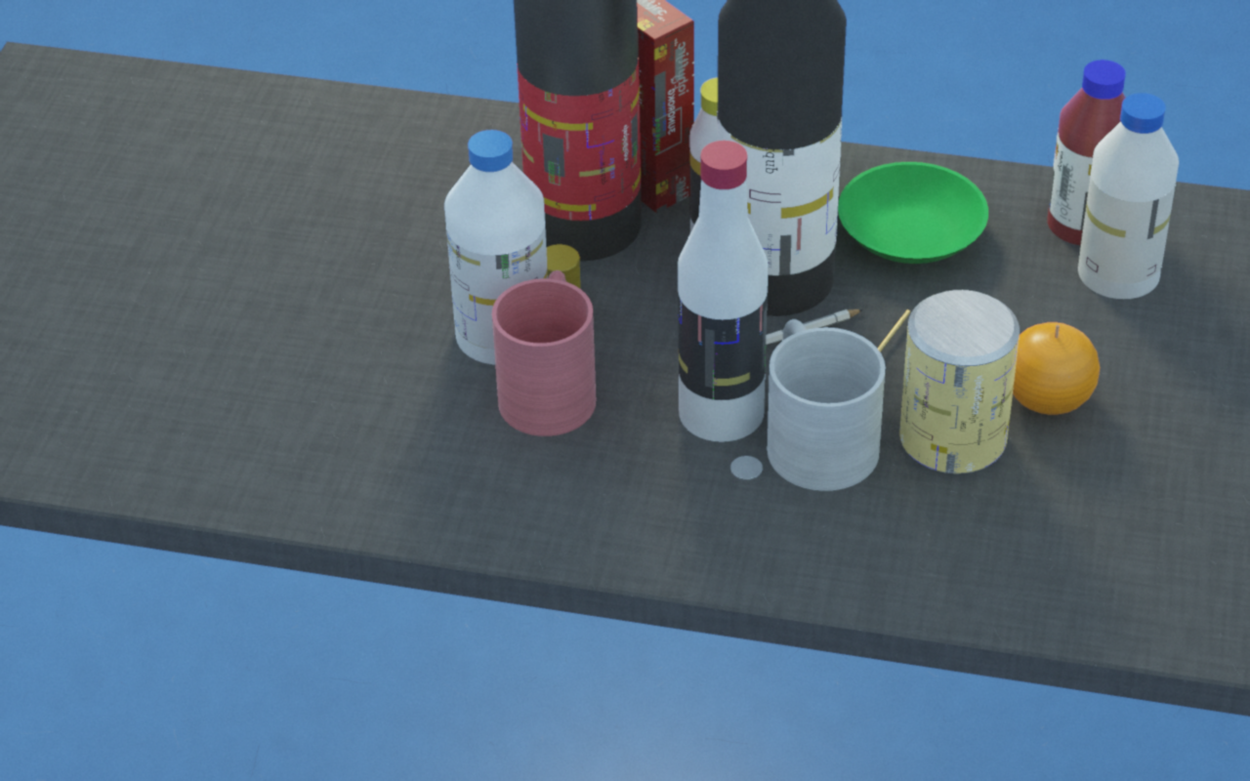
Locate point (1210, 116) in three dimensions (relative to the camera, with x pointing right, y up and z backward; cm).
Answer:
(68.7, 32.2, -304.6)

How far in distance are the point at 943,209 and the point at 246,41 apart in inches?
56.47

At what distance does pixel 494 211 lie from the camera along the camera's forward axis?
178.1 cm

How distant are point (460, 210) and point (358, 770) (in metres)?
0.761

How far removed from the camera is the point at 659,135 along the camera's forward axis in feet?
6.356

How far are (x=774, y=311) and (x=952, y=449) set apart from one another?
0.203 m

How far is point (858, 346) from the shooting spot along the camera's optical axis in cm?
176.9

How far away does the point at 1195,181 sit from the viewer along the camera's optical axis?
116.56 inches

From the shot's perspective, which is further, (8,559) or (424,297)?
(8,559)

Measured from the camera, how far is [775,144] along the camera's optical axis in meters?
1.791

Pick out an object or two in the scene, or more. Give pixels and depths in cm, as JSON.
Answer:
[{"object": "bottle", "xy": [722, 306], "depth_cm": 172.0}]

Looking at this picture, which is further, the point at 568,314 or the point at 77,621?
the point at 77,621

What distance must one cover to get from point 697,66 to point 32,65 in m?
1.156

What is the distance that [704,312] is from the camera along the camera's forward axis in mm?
1729

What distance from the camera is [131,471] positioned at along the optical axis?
70.80 inches

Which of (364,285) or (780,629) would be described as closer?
(780,629)

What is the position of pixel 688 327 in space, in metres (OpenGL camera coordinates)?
(0.043, 0.042, -1.748)

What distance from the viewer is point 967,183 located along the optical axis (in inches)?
77.42
